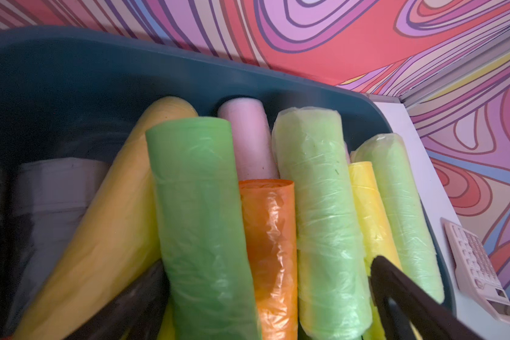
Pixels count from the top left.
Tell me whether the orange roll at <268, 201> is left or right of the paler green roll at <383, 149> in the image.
left

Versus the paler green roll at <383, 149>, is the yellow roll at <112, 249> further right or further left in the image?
left

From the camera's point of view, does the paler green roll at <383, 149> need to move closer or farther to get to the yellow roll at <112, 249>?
closer

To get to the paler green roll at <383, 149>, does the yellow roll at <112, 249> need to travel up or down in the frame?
up

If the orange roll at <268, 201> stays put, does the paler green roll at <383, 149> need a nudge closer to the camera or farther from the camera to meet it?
closer

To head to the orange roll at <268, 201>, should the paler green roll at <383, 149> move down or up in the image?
down

